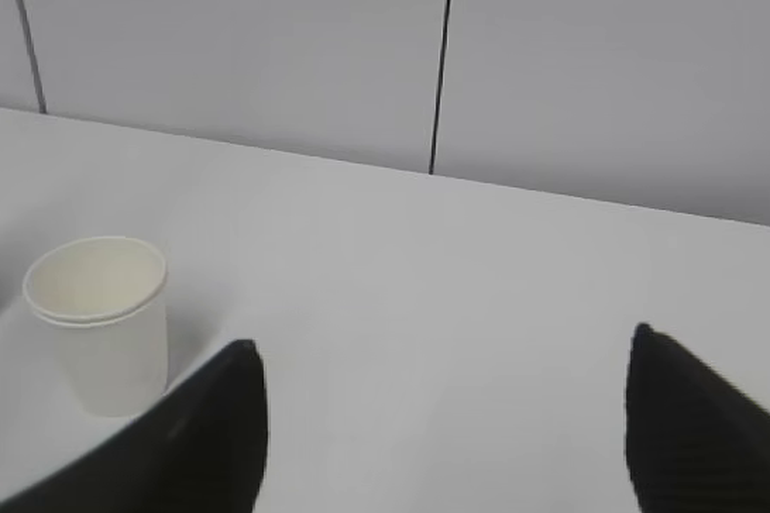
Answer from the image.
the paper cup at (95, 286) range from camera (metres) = 0.418
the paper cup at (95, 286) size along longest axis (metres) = 0.102
